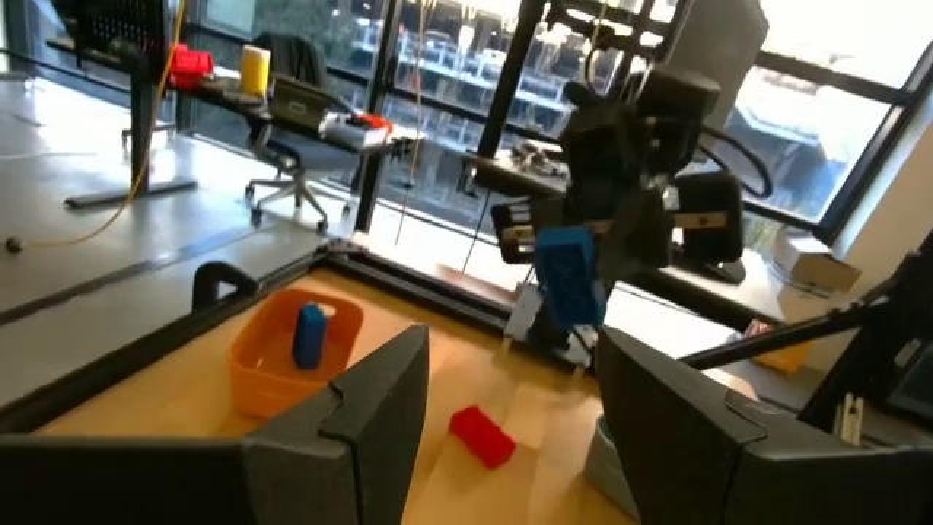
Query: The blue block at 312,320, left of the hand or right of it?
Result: Left, judging by the image.
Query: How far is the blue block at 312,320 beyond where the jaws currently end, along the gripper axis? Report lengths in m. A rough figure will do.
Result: Still 0.36 m.
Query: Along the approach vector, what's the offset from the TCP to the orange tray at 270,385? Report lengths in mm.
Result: That'd be 255 mm.
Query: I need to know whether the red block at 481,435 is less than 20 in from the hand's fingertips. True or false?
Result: true
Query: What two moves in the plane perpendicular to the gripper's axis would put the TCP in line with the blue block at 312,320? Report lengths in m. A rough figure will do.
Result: Shift 0.18 m left and 0.17 m down.
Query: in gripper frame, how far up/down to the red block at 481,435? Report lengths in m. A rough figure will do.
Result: Shift 0.27 m down.
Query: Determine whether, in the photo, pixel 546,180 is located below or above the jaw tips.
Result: Pixel 546,180 appears above the jaw tips in the photo.
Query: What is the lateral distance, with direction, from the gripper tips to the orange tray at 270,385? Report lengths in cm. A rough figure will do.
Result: Just about 19 cm left.
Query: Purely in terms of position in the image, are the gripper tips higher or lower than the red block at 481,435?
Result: In the image, the gripper tips appear higher than the red block at 481,435.
